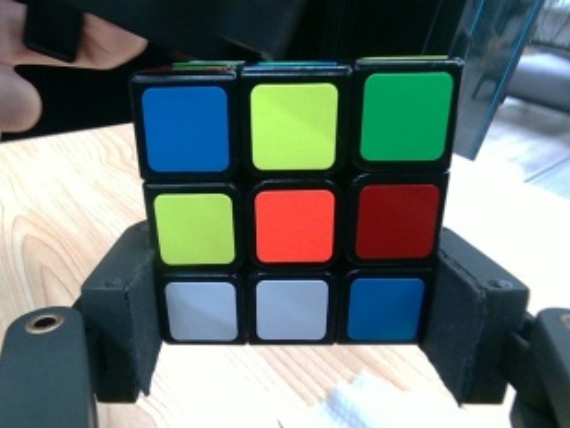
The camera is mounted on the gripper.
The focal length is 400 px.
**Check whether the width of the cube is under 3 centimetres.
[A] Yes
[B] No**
B

